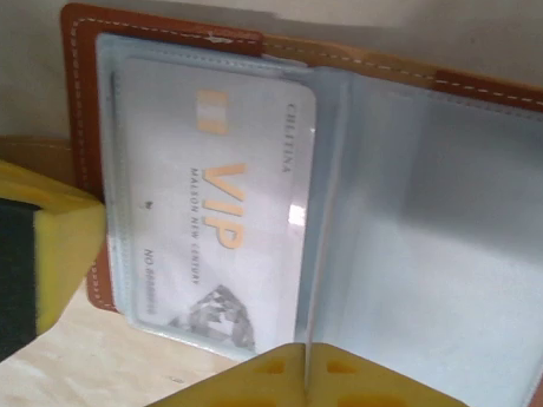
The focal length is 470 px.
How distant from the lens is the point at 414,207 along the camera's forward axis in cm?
12.6

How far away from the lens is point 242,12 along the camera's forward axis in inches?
4.74

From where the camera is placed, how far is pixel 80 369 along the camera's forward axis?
19.8cm

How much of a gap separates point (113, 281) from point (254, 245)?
0.06 metres

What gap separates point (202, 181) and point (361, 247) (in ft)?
0.16

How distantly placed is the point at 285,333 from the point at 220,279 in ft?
0.09

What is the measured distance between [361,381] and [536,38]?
90 millimetres

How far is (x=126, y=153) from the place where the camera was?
0.14 metres

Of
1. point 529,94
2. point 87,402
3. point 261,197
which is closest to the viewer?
point 529,94

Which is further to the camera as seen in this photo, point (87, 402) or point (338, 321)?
point (87, 402)

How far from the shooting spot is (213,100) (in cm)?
12.6

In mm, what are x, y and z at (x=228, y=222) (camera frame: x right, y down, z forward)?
(-12, 6, 139)

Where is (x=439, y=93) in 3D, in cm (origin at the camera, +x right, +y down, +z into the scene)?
(4.2, -2.8, 11.4)

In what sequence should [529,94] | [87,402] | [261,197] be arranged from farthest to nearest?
[87,402], [261,197], [529,94]

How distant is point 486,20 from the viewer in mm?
106

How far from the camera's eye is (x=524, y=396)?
0.464 ft

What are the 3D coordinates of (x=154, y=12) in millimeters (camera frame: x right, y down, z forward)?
(-32, -52, 126)

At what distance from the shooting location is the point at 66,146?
151 mm

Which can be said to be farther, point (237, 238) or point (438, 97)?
point (237, 238)

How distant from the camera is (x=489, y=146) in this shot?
0.12 m

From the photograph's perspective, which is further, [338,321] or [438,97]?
[338,321]

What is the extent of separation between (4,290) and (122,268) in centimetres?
4.6
